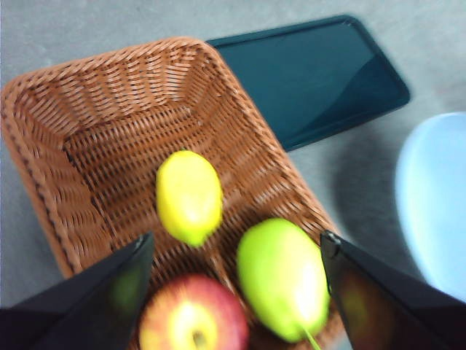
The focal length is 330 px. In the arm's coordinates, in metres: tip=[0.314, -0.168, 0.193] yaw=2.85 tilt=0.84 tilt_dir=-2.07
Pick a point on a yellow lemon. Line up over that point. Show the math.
Yellow lemon: pixel (189, 195)
Going straight down, the gripper lands at: (202, 283)
Error right in the picture ≈ -0.013 m
Error up in the picture ≈ 0.066 m
Picture right, in the arm's axes = (cos(yaw), sin(yaw)) = (cos(2.85), sin(2.85)) = (-0.958, 0.287)
Picture up, in the arm's axes = (-sin(yaw), cos(yaw)) = (-0.287, -0.958)
Move = error right × picture right + error up × picture up = -0.013 × (-0.958, 0.287) + 0.066 × (-0.287, -0.958) = (-0.006, -0.067) m
New position = tip + move = (0.314, -0.168) + (-0.006, -0.067) = (0.308, -0.235) m
Length of the move = √((-0.006)² + (-0.067)²) = 0.067 m
Already lined up (within 0.02 m)? 0.067 ≥ 0.02, so no
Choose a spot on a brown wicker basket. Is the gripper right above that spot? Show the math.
Brown wicker basket: pixel (109, 95)
Going straight down, the gripper lands at: (202, 283)
Error right in the picture ≈ -0.092 m
Error up in the picture ≈ 0.172 m
Picture right, in the arm's axes = (cos(yaw), sin(yaw)) = (cos(2.85), sin(2.85)) = (-0.958, 0.287)
Picture up, in the arm's axes = (-sin(yaw), cos(yaw)) = (-0.287, -0.958)
Move = error right × picture right + error up × picture up = -0.092 × (-0.958, 0.287) + 0.172 × (-0.287, -0.958) = (0.039, -0.191) m
New position = tip + move = (0.314, -0.168) + (0.039, -0.191) = (0.353, -0.359) m
Length of the move = √(0.039² + (-0.191)²) = 0.195 m
Lined up (within 0.02 m)? 0.195 ≥ 0.02, so no
